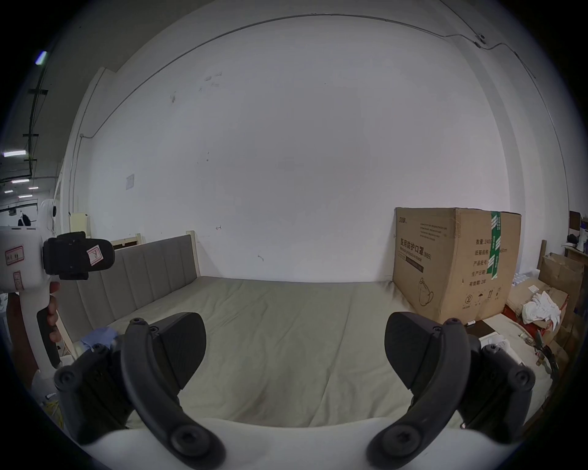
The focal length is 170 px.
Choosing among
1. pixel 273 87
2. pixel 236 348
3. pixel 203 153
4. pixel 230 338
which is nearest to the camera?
pixel 236 348

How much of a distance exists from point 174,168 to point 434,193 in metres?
2.098

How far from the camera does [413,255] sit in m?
0.760

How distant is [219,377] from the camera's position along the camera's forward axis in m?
0.382

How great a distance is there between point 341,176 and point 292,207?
1.258ft

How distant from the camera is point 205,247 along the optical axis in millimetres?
1282

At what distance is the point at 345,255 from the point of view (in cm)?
110.9

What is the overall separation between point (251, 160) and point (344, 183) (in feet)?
2.152

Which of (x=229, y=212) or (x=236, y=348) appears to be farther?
(x=229, y=212)

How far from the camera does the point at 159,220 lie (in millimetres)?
1341

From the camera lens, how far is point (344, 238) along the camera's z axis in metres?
1.098

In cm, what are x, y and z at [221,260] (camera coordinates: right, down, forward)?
(-56.4, 19.6, 126.9)

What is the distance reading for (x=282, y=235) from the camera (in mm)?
1161

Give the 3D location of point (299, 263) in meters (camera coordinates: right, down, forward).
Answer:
(0.035, 0.190, 1.167)

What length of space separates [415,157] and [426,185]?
0.694 feet

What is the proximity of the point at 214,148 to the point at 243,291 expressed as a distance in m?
1.079

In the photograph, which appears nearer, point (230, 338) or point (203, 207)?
point (230, 338)

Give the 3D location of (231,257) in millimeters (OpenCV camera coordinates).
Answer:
(-477, 165, 1250)

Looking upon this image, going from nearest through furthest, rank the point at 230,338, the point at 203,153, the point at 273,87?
the point at 230,338, the point at 273,87, the point at 203,153

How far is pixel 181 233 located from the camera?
1.309 meters

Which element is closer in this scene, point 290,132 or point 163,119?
point 290,132

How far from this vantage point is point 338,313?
74.8 centimetres

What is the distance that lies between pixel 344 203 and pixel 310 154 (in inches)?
15.47
